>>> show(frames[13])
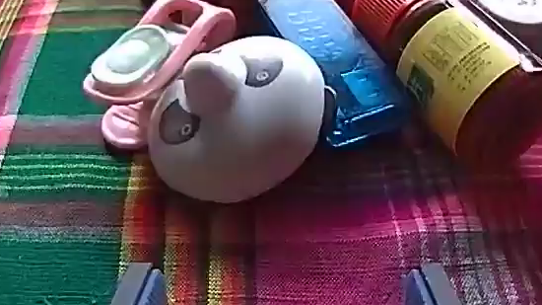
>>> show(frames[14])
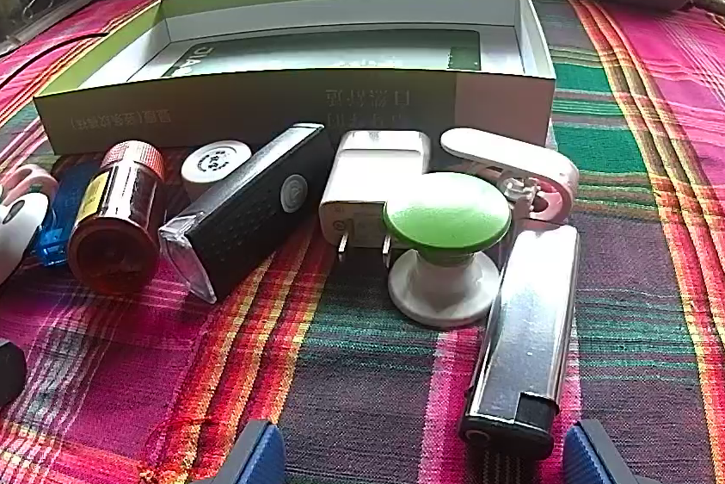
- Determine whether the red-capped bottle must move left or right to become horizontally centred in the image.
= right
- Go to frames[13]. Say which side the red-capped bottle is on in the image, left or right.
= right
